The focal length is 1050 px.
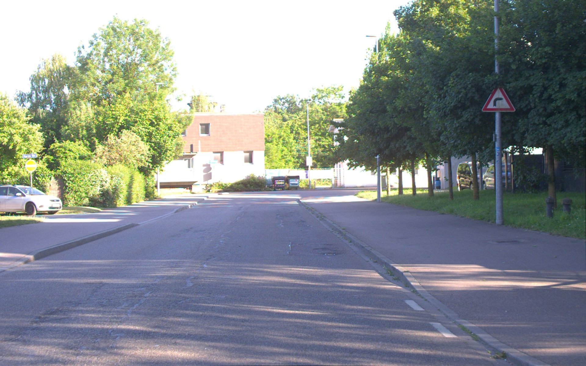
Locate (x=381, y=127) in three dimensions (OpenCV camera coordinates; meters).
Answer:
(3.97, -2.27, 45.62)

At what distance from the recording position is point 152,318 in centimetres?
1042

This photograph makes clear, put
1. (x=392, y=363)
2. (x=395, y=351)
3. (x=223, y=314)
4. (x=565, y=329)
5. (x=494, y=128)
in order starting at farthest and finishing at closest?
(x=494, y=128)
(x=223, y=314)
(x=565, y=329)
(x=395, y=351)
(x=392, y=363)

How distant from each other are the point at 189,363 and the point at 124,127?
64042mm

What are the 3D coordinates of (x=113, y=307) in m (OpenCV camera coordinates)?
(-1.93, 1.38, 11.33)

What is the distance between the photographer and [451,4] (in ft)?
119

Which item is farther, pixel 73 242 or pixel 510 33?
pixel 510 33

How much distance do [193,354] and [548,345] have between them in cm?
295

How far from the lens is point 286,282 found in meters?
13.9

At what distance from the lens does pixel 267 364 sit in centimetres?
801

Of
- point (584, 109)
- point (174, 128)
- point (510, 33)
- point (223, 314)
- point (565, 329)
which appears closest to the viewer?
point (565, 329)

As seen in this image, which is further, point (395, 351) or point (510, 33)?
point (510, 33)

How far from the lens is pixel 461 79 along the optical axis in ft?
88.2

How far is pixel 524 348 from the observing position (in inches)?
339

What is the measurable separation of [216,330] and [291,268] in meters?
6.46

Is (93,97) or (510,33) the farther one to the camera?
(93,97)

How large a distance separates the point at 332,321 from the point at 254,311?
1.01 metres

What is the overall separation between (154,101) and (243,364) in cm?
6254

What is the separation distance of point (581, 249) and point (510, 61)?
11489mm

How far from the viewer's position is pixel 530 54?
2668cm

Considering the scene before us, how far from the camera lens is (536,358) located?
315 inches

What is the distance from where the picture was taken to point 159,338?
363 inches

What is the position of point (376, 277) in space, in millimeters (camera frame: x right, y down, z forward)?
(1214, 1382, 14842)
